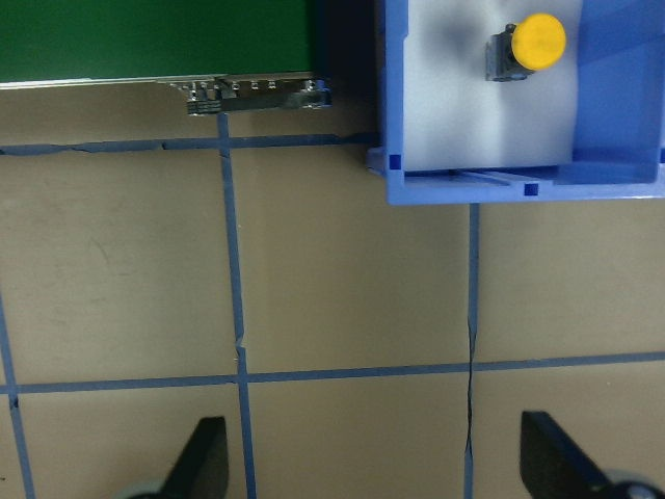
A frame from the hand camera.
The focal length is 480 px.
Determine the vertical component, in the gripper camera image, of the yellow button's offset from the gripper's pointing line.

7.4 inches up in the wrist view.

Work out how far left or right the yellow button is from the claw.

Around 5.2 inches right.

Is the yellow button still farther away than 16 inches along the line the tool tip is pointing?

no

lateral delta fingertips to the blue bin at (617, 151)

Should be 8.3 inches right.

In the wrist image, what vertical offset does the blue bin have from the end effector's pointing axis?

Go 4.3 inches up.

How much reach is still needed along the approach axis to get level with the blue bin?

Around 9.2 inches to go.

